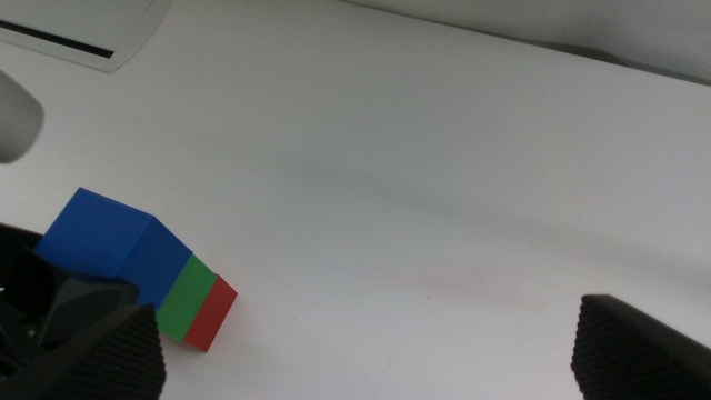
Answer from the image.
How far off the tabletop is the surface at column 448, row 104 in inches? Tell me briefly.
It's 0 in up.
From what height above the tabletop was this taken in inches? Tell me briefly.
It's 15 in up.
